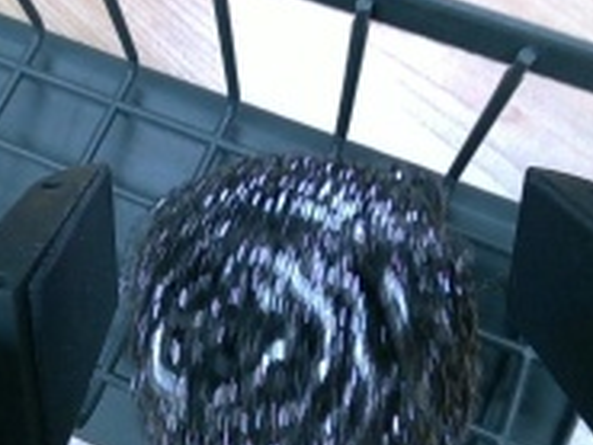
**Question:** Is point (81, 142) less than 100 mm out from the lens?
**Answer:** No

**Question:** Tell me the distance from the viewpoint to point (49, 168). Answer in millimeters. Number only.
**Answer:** 178

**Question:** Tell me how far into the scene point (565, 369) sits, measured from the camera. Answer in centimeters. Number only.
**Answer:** 9.0

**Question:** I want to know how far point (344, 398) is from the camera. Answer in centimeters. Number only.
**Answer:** 8.7

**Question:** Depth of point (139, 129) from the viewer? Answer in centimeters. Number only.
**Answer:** 17.9

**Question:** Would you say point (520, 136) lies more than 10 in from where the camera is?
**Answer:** No

